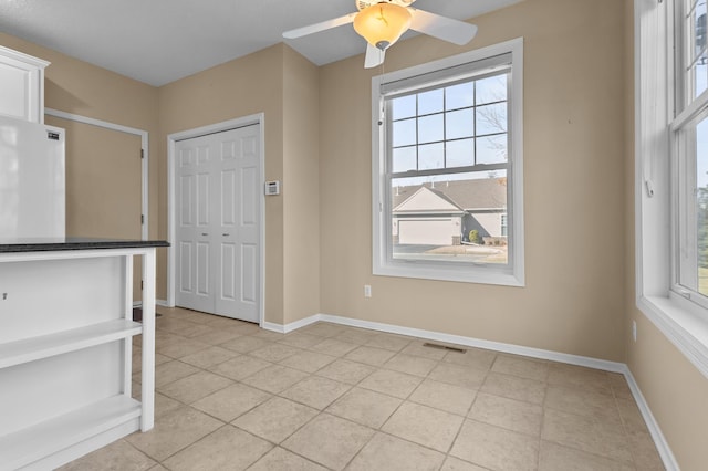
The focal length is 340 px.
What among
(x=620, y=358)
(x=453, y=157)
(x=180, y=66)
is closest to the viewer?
(x=620, y=358)

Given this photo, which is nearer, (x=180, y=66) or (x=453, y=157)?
(x=453, y=157)

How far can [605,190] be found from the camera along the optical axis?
7.89ft

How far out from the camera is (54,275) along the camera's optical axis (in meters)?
1.54

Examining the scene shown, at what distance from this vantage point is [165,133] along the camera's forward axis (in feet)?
14.3

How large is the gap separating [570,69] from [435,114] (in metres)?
1.07

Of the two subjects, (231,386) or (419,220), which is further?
(419,220)

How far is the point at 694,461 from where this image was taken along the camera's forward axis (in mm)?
1201

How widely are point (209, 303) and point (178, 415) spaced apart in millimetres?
2301

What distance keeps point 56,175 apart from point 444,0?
11.6 feet

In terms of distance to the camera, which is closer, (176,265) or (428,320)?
(428,320)

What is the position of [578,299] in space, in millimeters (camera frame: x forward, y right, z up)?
(2508, 1663, -472)

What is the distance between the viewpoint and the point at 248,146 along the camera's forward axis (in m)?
3.67

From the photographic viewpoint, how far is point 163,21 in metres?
3.03

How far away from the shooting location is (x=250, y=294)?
3652mm

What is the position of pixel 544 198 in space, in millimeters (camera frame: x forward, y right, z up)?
(2611, 1475, 286)

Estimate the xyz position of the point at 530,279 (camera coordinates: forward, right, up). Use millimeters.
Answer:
(2674, 1396, -346)

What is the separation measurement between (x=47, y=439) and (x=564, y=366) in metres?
3.02

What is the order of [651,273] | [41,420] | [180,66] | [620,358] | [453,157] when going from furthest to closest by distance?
[180,66] > [453,157] > [620,358] > [651,273] > [41,420]

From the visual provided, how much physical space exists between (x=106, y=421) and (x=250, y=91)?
3.11m

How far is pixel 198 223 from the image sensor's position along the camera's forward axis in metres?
4.10

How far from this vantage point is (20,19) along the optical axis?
9.71 ft

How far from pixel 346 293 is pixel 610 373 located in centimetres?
226
